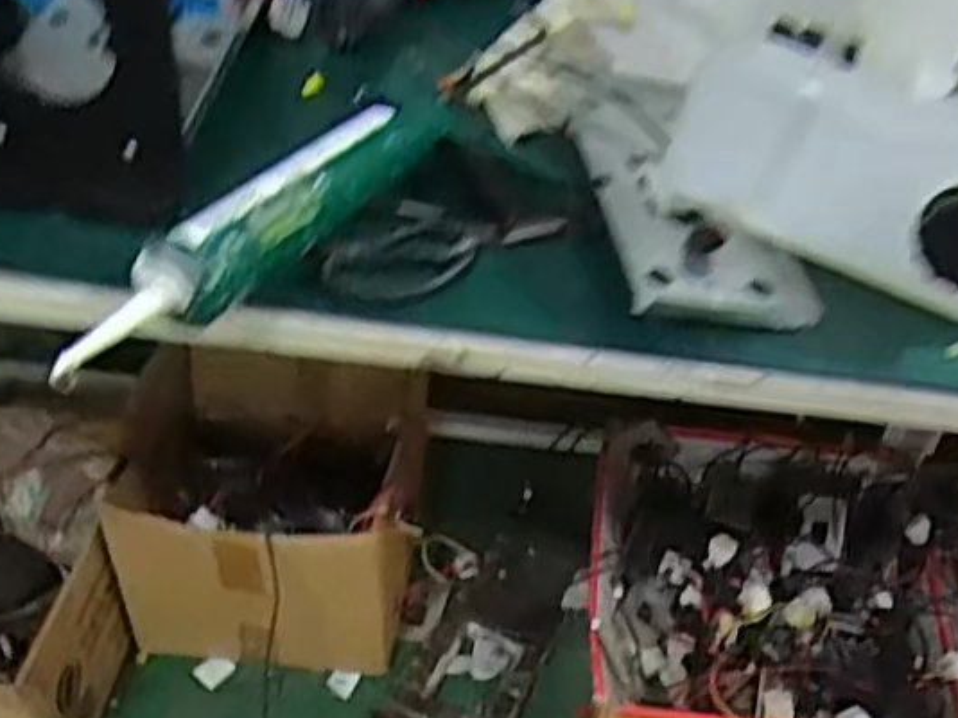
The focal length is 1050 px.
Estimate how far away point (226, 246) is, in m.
0.602
